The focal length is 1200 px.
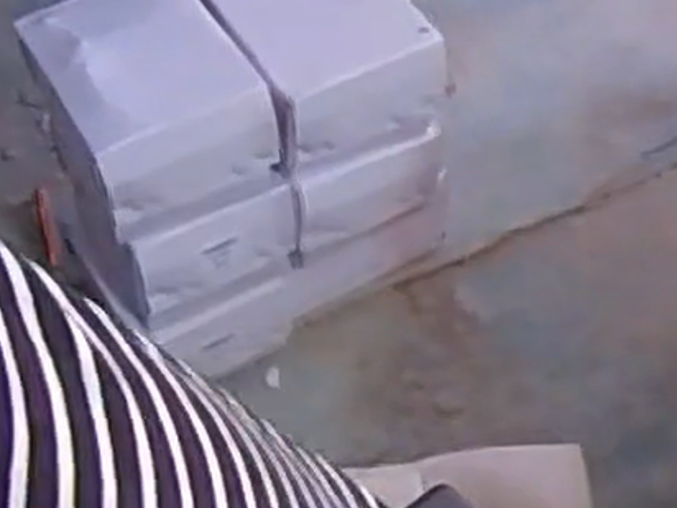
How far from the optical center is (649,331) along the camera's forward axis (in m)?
1.056

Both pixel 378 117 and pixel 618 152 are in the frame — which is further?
pixel 618 152

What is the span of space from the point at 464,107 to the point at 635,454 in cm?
45.7

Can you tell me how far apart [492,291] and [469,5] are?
477 mm

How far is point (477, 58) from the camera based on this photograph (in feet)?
4.276

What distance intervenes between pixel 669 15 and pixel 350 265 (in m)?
0.489

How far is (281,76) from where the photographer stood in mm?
863

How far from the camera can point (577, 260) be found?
1109 millimetres

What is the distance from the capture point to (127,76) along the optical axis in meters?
0.861

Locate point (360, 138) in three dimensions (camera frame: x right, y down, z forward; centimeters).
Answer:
(1.7, -8.7, 90.4)

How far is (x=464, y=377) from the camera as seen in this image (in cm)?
105.6

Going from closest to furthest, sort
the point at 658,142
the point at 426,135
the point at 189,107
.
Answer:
the point at 189,107, the point at 426,135, the point at 658,142

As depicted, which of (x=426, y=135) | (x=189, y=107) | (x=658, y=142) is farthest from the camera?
(x=658, y=142)

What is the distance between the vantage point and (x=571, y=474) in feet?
2.626

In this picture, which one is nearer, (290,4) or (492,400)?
(290,4)

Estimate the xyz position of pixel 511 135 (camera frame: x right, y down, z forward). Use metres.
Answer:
(0.183, -0.125, 1.253)

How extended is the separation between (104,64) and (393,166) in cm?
23.8

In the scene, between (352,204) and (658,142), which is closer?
(352,204)

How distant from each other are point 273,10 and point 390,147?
141mm

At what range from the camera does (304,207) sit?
937 mm

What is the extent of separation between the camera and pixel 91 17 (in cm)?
90.6

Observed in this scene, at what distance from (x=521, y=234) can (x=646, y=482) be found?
28.3cm

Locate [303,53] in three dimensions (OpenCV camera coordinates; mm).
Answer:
(-25, -144, 864)
